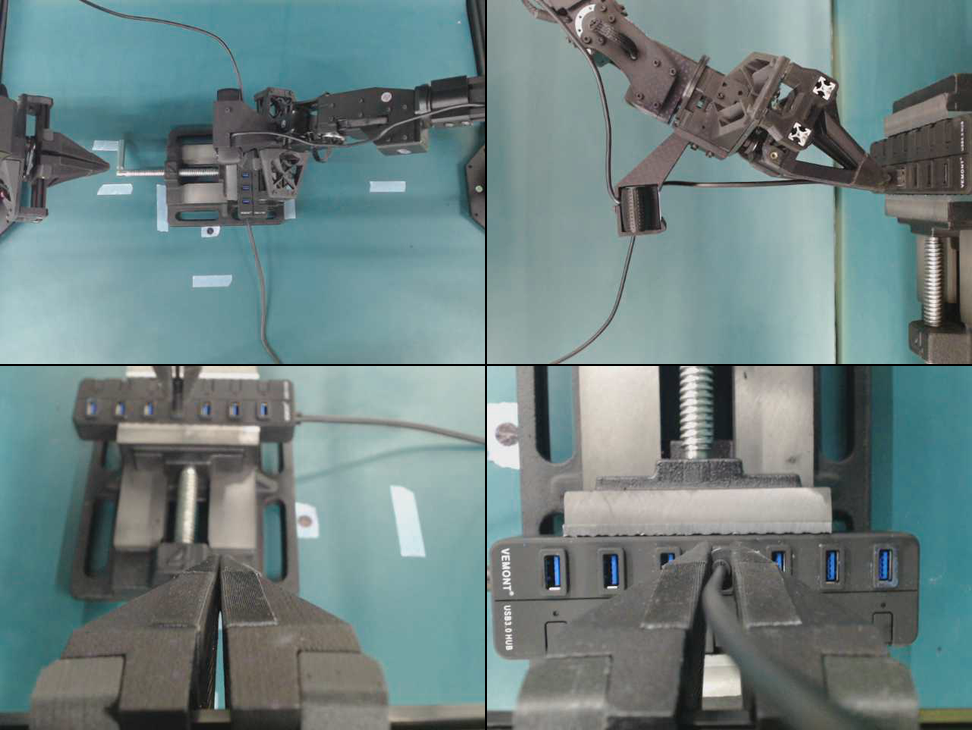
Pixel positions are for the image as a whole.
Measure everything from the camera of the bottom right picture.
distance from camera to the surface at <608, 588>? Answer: 18.6 cm.
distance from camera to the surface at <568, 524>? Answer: 18.1 cm.
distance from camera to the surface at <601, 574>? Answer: 18.1 cm.
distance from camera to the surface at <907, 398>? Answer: 24.0 cm.
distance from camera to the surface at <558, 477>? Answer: 22.1 cm.
